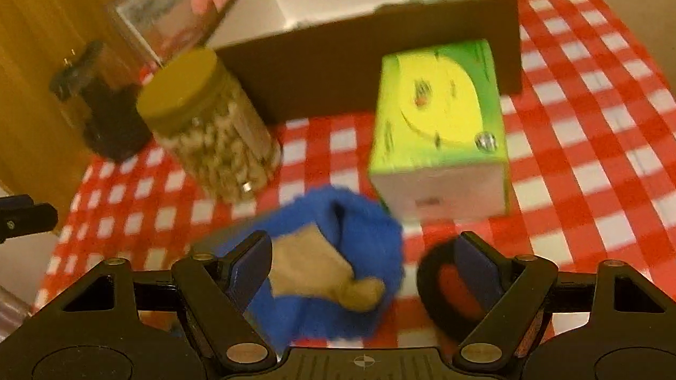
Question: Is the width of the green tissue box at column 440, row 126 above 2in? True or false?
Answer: True

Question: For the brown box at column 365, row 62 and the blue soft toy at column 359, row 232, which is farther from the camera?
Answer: brown box

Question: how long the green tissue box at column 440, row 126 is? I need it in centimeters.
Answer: 14.5

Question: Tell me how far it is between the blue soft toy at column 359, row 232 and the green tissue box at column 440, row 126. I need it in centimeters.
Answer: 11.4

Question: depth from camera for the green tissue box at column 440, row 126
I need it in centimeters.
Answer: 27.6

